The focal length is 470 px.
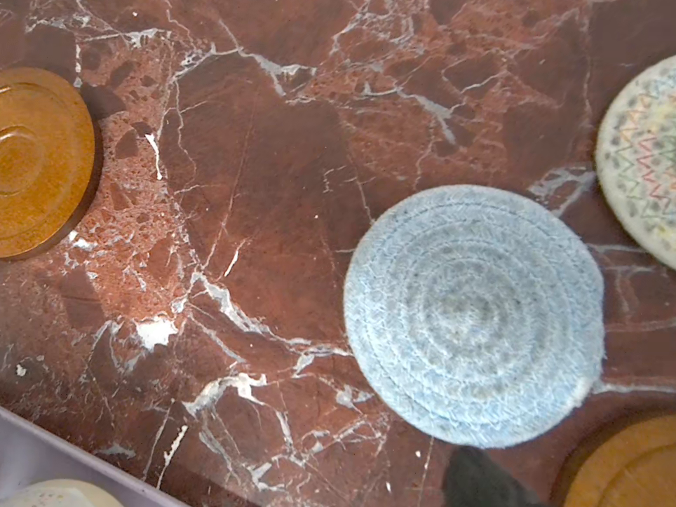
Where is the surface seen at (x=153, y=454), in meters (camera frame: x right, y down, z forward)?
(-0.091, 0.092, 0.229)

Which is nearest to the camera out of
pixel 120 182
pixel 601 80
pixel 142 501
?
pixel 142 501

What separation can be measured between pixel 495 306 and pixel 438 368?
0.036 m

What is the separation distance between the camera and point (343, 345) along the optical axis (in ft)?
0.791

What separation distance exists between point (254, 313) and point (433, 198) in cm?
10.0

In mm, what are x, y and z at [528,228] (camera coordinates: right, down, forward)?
(80, -12, 247)

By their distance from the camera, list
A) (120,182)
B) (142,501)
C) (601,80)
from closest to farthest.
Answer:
(142,501) → (120,182) → (601,80)

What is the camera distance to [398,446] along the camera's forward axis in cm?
23.8

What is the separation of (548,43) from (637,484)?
0.183 meters

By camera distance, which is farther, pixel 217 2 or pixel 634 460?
pixel 217 2

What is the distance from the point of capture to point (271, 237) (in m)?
0.245

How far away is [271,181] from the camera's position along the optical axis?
24.8 cm

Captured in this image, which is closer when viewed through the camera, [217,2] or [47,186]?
[47,186]

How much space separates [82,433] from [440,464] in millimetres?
169

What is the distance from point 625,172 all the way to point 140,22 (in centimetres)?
25.7

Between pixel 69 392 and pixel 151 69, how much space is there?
0.571 ft

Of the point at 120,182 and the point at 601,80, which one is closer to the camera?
the point at 120,182

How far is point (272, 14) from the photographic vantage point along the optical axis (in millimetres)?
261

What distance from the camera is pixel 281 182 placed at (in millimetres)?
249

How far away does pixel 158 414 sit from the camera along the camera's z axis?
23.1cm

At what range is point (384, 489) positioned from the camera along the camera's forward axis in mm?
235

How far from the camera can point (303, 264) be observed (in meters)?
0.244

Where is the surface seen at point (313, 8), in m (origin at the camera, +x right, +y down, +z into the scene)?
(-0.015, -0.130, 0.263)
